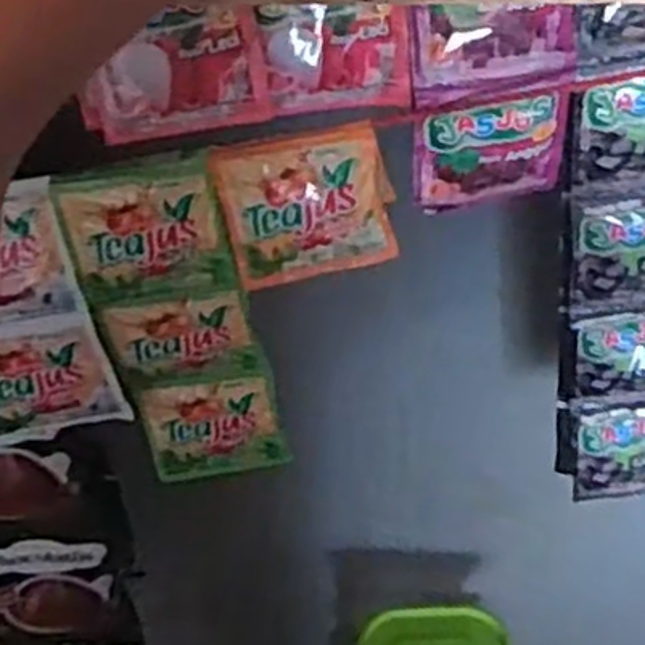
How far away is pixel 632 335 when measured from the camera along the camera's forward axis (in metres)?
0.56

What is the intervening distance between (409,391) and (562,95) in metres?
0.36

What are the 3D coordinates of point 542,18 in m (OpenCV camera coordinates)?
(0.095, -0.131, 0.421)

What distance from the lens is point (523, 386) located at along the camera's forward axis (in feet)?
2.51

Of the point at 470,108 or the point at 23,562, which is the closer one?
the point at 470,108

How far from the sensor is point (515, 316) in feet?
2.36

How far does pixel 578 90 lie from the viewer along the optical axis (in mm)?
453

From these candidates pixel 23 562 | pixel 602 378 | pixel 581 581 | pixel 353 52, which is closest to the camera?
pixel 353 52

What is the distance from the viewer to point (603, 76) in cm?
44.8

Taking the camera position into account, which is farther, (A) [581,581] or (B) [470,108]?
(A) [581,581]

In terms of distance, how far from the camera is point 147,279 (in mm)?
489

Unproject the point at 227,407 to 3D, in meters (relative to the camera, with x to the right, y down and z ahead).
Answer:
(-0.049, 0.043, 0.559)

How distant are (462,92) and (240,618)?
0.66 metres

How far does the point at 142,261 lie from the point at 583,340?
24.6cm

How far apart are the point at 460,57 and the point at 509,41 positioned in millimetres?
22

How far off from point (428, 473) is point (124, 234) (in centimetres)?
43.1

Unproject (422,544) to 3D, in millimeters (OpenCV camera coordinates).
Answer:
(88, 187, 902)

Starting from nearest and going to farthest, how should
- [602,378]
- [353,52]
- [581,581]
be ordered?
[353,52] < [602,378] < [581,581]

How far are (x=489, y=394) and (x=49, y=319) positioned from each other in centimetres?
38.0

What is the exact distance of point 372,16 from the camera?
0.42 meters

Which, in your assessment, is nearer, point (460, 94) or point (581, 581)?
point (460, 94)

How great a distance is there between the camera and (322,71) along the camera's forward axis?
43.7cm

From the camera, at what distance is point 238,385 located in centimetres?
55.3
